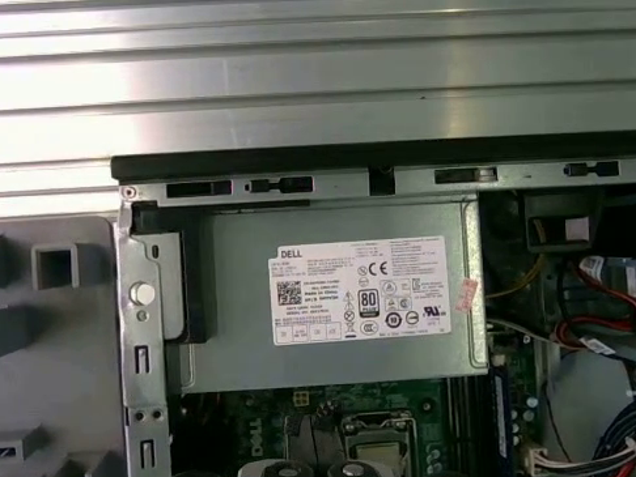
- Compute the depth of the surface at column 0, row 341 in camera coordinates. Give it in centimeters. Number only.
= 31.9
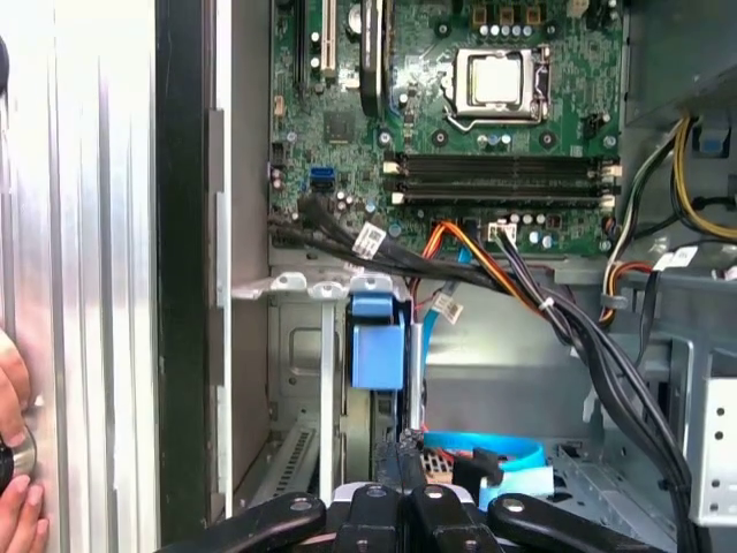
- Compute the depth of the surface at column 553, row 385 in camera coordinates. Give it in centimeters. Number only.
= 34.6
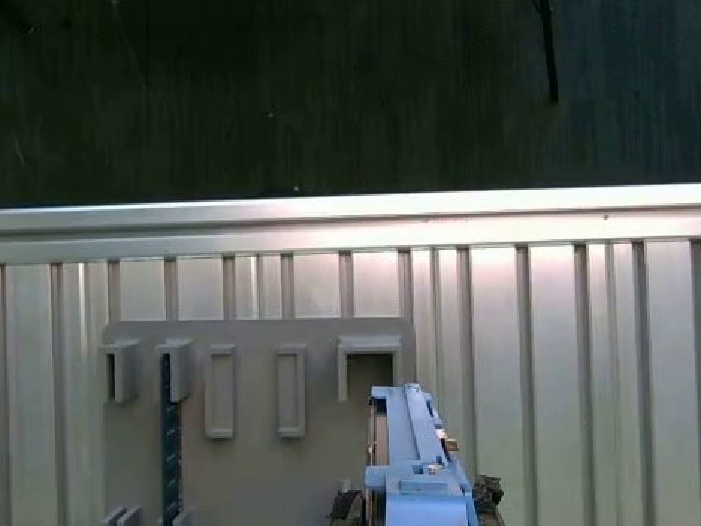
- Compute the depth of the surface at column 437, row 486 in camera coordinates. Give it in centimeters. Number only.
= 13.9
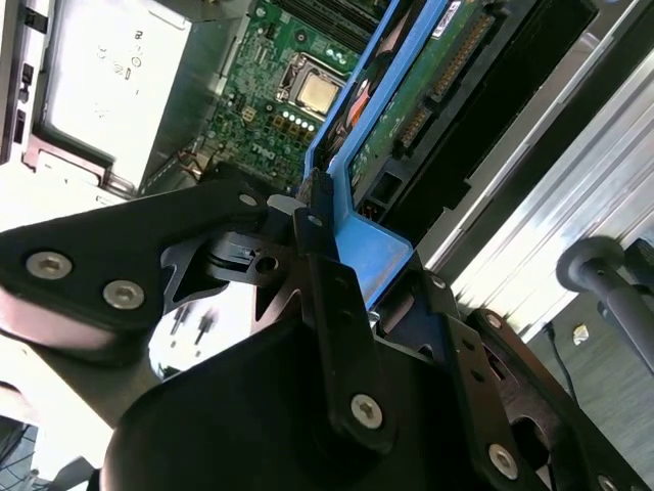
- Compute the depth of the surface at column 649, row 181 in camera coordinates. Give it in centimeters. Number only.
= 46.2
